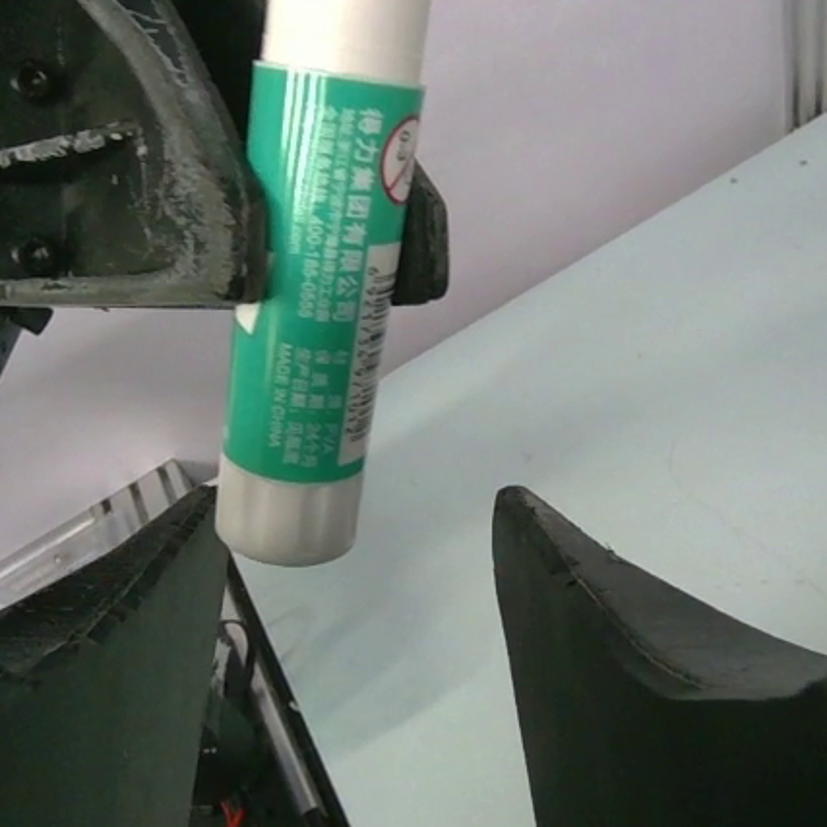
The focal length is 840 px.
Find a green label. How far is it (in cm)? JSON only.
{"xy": [332, 124], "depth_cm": 8.8}
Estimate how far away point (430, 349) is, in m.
0.756
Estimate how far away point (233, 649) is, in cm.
59.2
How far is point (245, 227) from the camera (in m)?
0.090
